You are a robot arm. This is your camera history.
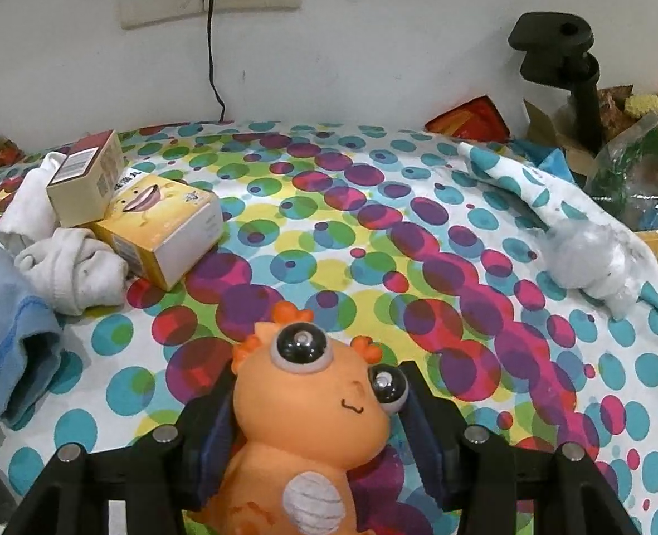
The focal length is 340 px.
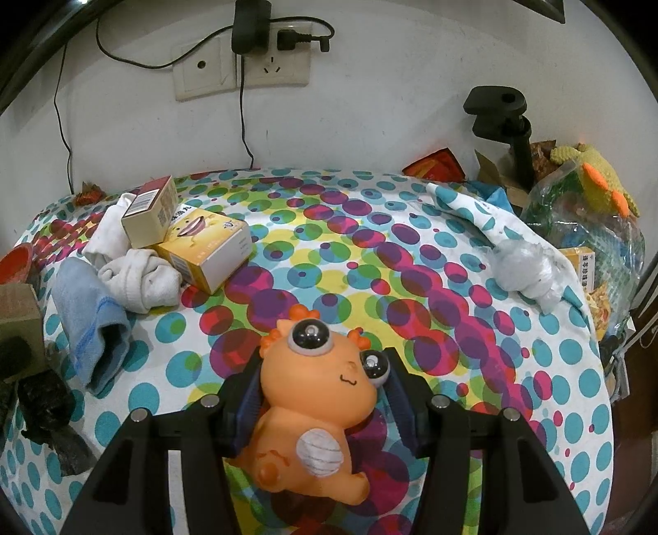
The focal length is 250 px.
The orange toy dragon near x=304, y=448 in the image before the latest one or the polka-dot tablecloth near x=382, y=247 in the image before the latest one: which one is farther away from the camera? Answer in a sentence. Depth comparison of the orange toy dragon near x=304, y=448 in the image before the latest one and the polka-dot tablecloth near x=382, y=247 in the image before the latest one: the farther is the polka-dot tablecloth.
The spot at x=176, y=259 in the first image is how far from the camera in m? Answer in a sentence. The camera's distance to the spot at x=176, y=259 in the first image comes out to 0.160 m.
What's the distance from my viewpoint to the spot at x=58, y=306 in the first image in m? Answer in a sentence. The camera's distance to the spot at x=58, y=306 in the first image comes out to 0.133 m.
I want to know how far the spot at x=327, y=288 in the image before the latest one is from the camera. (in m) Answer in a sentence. The spot at x=327, y=288 in the image before the latest one has a depth from the camera of 0.173 m.
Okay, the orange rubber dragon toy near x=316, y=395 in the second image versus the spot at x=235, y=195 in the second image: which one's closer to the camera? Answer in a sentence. Of the orange rubber dragon toy near x=316, y=395 in the second image and the spot at x=235, y=195 in the second image, the one in front from the camera's view is the orange rubber dragon toy near x=316, y=395 in the second image.
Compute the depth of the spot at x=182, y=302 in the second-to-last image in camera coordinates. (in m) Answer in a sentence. The camera sees the spot at x=182, y=302 in the second-to-last image at a depth of 0.161 m.
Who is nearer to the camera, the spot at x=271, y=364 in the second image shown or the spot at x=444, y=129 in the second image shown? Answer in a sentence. Comparing the spot at x=271, y=364 in the second image shown and the spot at x=444, y=129 in the second image shown, the smaller distance from the camera belongs to the spot at x=271, y=364 in the second image shown.
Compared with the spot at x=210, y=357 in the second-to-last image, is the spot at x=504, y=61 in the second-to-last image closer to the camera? no
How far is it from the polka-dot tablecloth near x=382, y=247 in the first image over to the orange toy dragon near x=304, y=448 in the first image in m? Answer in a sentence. distance from the polka-dot tablecloth near x=382, y=247 in the first image to the orange toy dragon near x=304, y=448 in the first image is roughly 0.134 m
